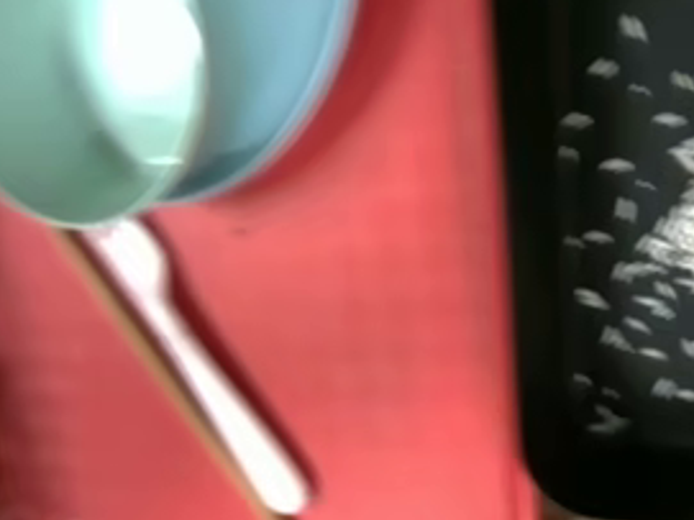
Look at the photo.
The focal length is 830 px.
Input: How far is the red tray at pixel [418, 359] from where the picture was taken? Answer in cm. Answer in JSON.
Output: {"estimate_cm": 30.9}
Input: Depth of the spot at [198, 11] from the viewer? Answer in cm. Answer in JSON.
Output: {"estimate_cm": 26.8}
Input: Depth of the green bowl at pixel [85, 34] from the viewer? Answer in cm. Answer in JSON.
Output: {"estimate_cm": 34.4}
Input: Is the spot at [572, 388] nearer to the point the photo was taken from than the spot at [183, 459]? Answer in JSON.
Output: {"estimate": true}
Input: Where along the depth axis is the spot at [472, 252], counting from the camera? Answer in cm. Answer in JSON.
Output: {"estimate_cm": 29.0}
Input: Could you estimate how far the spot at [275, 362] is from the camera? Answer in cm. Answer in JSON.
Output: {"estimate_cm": 34.0}
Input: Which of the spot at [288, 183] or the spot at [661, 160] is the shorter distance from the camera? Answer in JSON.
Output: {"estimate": "spot at [661, 160]"}
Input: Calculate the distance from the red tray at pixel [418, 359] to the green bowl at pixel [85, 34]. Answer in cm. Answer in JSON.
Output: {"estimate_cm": 17.9}
